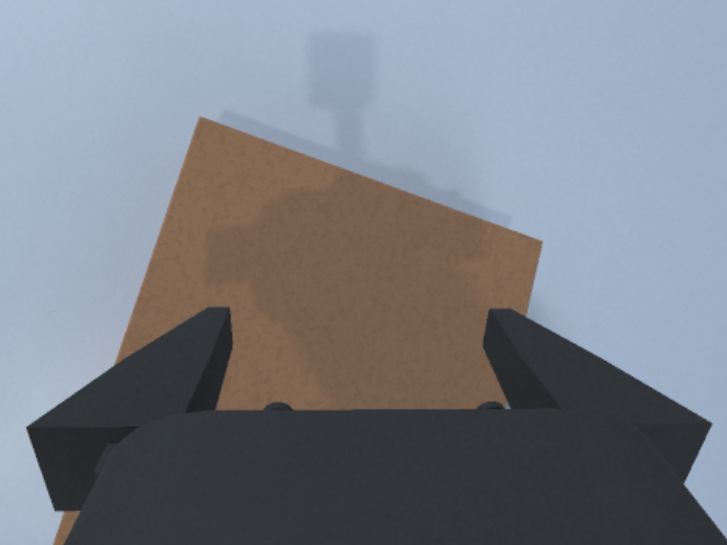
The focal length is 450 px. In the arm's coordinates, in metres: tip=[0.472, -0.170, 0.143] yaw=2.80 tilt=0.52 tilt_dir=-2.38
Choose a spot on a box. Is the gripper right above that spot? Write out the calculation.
Box: pixel (326, 284)
Where the gripper would land: (300, 296)
Offset right in the image: about 0.012 m
Offset up in the image: about 0.004 m
Image right, in the arm's axes = (cos(yaw), sin(yaw)) = (cos(2.80), sin(2.80)) = (-0.942, 0.335)
Image up, in the arm's axes = (-sin(yaw), cos(yaw)) = (-0.335, -0.942)
Move = offset right * image right + offset up * image up = 0.012 * (-0.942, 0.335) + 0.004 * (-0.335, -0.942) = (-0.013, 0.000) m
Target = tip + move = (0.472, -0.170) + (-0.013, 0.000) = (0.459, -0.170) m
Distance to move = sqrt((-0.013)^2 + 0.000^2) = 0.013 m
Lined up (within 0.02 m)? 0.013 < 0.02, so yes
